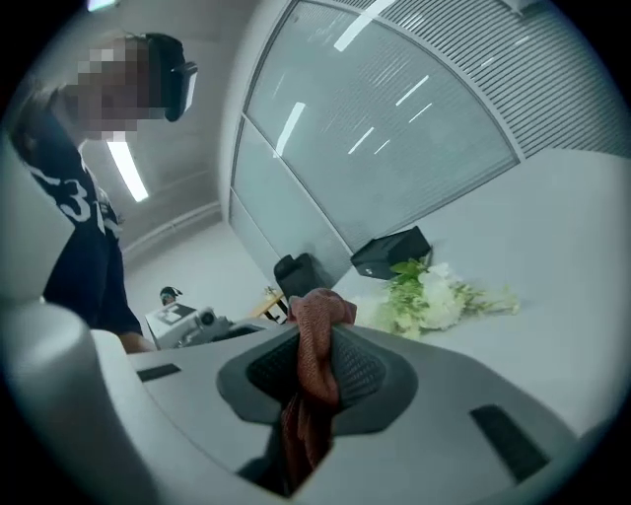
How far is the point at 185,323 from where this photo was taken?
14.5cm

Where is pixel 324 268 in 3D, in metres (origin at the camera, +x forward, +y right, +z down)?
(1.463, 0.072, 0.180)

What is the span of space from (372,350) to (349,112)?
3.205ft

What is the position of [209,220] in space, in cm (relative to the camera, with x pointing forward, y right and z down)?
(280.2, -234.8, -65.6)

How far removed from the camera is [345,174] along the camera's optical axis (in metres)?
0.841

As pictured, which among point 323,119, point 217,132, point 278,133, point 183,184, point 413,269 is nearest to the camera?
point 413,269

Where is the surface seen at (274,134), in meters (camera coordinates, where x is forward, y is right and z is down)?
(1.007, -0.348, -0.940)

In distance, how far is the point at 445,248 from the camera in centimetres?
30.9

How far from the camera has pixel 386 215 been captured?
2.639ft

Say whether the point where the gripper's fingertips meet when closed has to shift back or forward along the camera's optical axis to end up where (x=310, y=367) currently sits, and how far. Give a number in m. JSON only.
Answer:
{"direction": "back", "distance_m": 0.022}

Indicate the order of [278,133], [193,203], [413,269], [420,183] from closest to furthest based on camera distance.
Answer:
1. [413,269]
2. [420,183]
3. [278,133]
4. [193,203]

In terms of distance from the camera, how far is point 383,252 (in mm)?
391

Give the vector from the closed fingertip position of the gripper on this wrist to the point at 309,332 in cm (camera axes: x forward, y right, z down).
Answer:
(-1.3, 0.1, 0.3)

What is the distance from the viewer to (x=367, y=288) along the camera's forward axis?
0.436m

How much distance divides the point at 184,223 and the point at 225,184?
1.306 m

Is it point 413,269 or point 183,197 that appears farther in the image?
point 183,197

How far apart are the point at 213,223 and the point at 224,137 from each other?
1.919 meters

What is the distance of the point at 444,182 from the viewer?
0.527 m

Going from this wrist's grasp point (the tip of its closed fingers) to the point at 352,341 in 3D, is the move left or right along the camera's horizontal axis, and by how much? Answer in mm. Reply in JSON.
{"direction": "right", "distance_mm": 27}

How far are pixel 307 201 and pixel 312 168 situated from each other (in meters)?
0.272

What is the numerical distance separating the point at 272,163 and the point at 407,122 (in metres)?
1.092

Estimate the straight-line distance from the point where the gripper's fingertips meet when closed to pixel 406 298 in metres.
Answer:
0.149

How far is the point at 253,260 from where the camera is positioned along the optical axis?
2.847 m

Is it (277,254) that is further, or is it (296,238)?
(277,254)

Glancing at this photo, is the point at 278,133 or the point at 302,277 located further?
the point at 302,277

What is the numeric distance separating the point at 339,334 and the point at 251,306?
2.879 metres

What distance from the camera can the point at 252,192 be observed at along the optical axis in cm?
164.5
